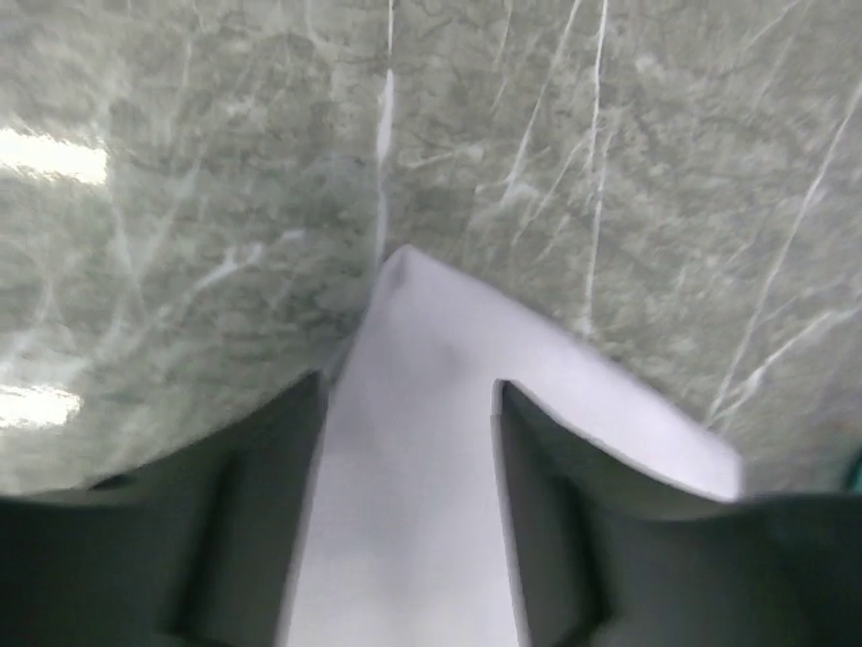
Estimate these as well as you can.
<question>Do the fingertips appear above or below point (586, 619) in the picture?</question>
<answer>above</answer>
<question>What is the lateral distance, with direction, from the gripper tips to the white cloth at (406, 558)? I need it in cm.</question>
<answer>left by 0.5</answer>
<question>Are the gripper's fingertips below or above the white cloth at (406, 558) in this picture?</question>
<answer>above</answer>
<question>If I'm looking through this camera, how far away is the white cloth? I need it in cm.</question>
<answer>24.4</answer>
